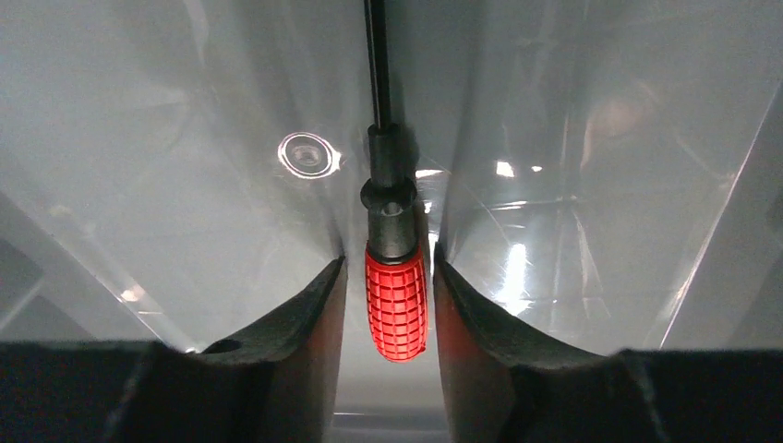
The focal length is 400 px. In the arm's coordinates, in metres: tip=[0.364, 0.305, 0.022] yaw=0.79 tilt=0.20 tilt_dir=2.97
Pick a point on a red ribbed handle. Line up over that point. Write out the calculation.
Red ribbed handle: pixel (395, 281)
Where the gripper would land: (390, 266)
Gap right in the picture ≈ 0.004 m
Gap up in the picture ≈ 0.011 m, ignoring height (the point only appears below the landing spot because of the viewpoint)
Picture right, in the arm's axes = (cos(yaw), sin(yaw)) = (cos(0.79), sin(0.79)) = (0.704, 0.710)
Picture up, in the arm's axes = (-sin(yaw), cos(yaw)) = (-0.710, 0.704)
Move = gap right · picture right + gap up · picture up = 0.004 · (0.704, 0.710) + 0.011 · (-0.710, 0.704) = (-0.005, 0.011) m
New position = tip + move = (0.364, 0.305) + (-0.005, 0.011) = (0.359, 0.316) m
Distance to move = √((-0.005)² + 0.011²) = 0.012 m
Already lined up (within 0.02 m)? 0.012 < 0.02, so yes
